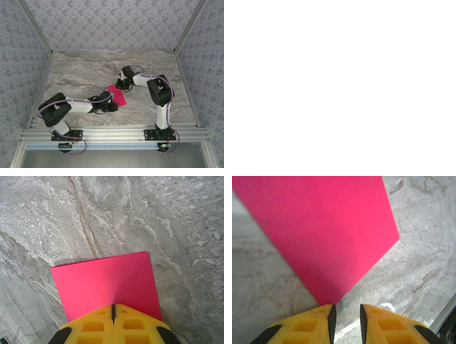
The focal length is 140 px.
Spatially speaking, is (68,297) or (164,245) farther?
(68,297)

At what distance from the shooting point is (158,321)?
67 mm

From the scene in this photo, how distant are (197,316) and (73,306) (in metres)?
0.09

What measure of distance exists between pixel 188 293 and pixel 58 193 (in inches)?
4.17

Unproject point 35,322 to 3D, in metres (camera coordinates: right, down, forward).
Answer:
(-0.116, 0.094, 0.205)

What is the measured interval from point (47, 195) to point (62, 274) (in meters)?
0.07

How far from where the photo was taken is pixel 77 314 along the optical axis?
12.0 cm

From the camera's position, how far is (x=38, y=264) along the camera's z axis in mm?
148

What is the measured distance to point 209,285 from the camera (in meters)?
0.06

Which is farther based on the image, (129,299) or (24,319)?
(24,319)

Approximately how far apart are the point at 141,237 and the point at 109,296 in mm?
46

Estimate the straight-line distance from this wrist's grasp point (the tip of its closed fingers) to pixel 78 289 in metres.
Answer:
0.03

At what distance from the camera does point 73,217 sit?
0.10 metres

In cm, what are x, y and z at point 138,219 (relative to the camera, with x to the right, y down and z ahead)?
(1.3, -2.1, 6.9)

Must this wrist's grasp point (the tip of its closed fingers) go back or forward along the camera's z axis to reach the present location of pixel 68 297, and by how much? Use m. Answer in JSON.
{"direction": "forward", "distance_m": 0.026}

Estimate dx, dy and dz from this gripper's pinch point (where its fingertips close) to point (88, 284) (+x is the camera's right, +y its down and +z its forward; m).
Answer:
(-0.018, -0.018, 0.006)

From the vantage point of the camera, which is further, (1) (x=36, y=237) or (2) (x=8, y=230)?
(2) (x=8, y=230)

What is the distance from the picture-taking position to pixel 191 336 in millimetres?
68

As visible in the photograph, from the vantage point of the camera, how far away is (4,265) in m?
0.23

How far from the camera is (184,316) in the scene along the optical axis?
0.223 feet

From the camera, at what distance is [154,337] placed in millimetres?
56

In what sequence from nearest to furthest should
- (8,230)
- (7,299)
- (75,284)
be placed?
(75,284) < (8,230) < (7,299)

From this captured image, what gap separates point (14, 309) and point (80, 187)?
279 millimetres

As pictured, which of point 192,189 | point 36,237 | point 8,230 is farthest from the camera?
point 8,230

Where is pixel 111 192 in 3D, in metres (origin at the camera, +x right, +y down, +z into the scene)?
(0.000, -0.037, 0.074)

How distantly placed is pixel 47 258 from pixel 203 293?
0.13 m

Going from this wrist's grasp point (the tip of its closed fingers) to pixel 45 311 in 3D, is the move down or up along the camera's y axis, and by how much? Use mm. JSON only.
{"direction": "down", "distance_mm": 30}
